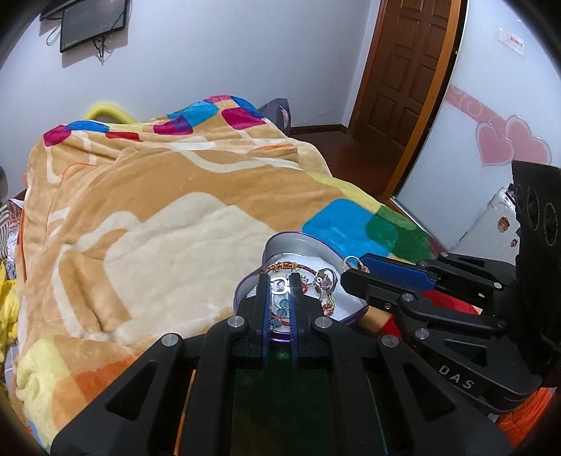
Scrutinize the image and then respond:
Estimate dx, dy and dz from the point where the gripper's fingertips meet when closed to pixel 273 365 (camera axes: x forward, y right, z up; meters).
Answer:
(0.004, -0.005, -0.067)

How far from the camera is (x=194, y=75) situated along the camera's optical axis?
0.987m

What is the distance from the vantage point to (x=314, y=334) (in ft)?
0.248

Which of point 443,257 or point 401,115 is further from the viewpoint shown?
point 401,115

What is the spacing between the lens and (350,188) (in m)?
0.319

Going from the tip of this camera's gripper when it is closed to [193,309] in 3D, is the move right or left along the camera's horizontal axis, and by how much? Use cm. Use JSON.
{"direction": "left", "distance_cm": 7.2}

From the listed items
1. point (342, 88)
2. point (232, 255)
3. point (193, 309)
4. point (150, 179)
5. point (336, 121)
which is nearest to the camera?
point (193, 309)

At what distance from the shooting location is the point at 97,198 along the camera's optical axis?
0.204 m

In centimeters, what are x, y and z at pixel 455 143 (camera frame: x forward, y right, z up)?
(72.3, 83.9, 39.7)

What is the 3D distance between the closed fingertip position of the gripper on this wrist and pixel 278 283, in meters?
0.036

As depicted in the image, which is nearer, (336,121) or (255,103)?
(255,103)

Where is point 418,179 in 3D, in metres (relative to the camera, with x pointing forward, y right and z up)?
(0.988, 0.753, 0.258)

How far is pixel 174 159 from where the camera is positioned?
271 mm

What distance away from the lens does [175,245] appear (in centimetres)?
20.5

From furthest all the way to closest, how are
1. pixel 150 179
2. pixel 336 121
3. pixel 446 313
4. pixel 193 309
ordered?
pixel 336 121, pixel 150 179, pixel 193 309, pixel 446 313

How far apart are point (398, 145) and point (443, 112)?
2.872 ft

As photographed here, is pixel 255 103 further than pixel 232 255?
Yes

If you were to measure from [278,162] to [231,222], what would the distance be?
19.2cm

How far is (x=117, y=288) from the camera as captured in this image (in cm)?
15.5

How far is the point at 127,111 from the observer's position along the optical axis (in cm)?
88.8

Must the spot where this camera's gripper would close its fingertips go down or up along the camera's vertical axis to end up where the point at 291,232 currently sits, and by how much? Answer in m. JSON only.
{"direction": "up", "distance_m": 0.029}

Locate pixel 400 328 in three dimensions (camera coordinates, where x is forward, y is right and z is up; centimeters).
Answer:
(8.5, 5.8, -5.0)

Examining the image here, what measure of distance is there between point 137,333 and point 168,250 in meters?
0.093

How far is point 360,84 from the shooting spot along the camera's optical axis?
1603 mm

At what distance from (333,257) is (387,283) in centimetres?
7.2

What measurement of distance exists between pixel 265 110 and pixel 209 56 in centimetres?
53.8

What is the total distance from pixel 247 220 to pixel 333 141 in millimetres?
1883
